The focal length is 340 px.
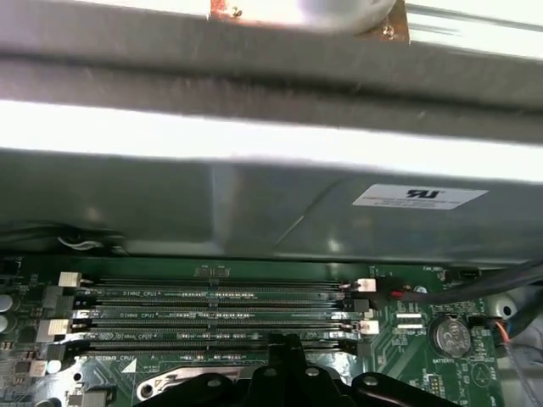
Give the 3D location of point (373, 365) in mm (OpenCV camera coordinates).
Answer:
(54, 84, 176)

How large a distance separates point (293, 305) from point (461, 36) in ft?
0.897

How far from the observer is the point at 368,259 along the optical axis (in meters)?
0.187

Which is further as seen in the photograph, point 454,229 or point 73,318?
point 73,318

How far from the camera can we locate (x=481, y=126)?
44 millimetres

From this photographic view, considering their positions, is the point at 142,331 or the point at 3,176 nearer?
the point at 3,176

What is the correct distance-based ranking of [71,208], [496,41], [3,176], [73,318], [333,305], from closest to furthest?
[3,176], [71,208], [73,318], [333,305], [496,41]

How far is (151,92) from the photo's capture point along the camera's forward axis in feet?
0.124

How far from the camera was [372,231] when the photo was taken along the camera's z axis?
0.126 meters

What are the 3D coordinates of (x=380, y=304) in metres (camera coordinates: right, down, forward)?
(0.054, 0.048, 0.166)

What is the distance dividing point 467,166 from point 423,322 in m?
0.173

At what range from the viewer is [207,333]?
168 millimetres

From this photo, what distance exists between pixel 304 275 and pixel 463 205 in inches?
4.13

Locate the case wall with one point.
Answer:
(255, 195)

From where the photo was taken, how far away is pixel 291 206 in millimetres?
99

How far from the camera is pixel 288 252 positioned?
172 millimetres

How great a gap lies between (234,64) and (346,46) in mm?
14

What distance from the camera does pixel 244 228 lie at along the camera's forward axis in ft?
0.419
